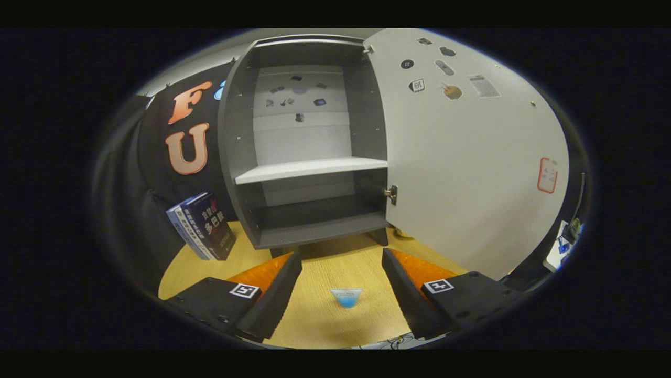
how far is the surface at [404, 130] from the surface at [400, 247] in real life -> ~0.448 metres.
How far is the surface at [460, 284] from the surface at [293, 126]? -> ~0.704 metres.
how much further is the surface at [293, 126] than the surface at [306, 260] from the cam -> ~0.101 metres.
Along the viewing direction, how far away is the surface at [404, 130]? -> ~0.375 metres.
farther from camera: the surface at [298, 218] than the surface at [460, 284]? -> Yep.
